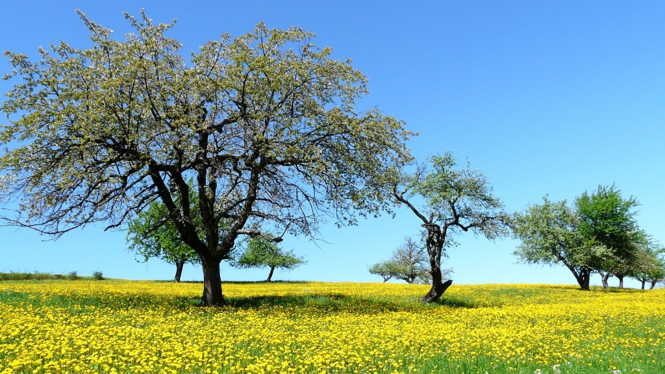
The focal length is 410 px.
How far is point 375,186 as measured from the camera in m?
20.7

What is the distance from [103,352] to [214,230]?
1125 centimetres

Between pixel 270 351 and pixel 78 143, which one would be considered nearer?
pixel 270 351

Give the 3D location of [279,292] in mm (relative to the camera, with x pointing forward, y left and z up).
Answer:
(30422, 3894, -7763)

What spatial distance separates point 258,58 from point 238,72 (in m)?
1.18

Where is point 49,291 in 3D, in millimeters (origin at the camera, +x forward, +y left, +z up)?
(22891, 15691, -5770)

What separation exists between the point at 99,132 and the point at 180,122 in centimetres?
352

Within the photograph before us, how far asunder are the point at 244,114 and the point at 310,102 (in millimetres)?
3145

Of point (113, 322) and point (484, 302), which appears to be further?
point (484, 302)

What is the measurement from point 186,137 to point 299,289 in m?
21.4

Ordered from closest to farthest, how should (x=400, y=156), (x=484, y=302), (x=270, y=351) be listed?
(x=270, y=351) < (x=400, y=156) < (x=484, y=302)

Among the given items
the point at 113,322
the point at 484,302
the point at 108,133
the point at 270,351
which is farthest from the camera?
the point at 484,302

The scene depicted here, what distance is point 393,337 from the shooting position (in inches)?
513

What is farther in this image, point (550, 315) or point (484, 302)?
point (484, 302)

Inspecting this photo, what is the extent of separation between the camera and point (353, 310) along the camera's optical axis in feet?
68.2

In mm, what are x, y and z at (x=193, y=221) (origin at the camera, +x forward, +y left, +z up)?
(20484, 6868, -1689)

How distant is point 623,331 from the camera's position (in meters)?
15.8

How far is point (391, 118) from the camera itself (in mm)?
20109

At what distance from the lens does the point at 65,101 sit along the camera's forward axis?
1777 centimetres

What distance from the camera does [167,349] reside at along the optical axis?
10.5 meters

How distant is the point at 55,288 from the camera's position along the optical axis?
25609 millimetres

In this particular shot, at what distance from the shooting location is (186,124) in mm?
18219

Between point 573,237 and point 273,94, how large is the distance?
41985 mm
